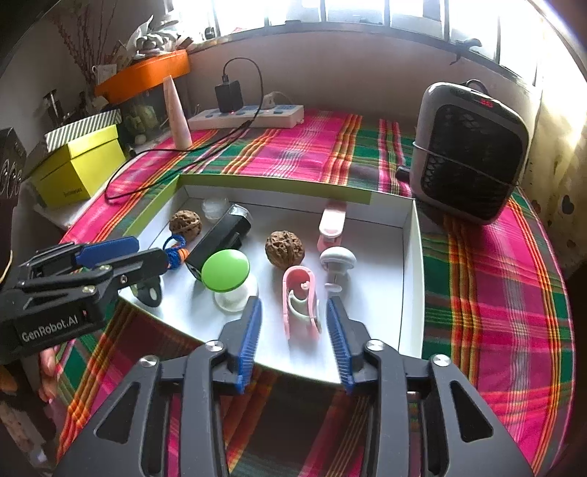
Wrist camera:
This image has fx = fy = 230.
Would you mind estimating how wide the green knob at (227, 269) is? Give it in inches. Answer in JSON. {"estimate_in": 1.3}
what depth is the green knob at (227, 269) at
Give it in inches. Answer in JSON. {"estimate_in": 5.5}
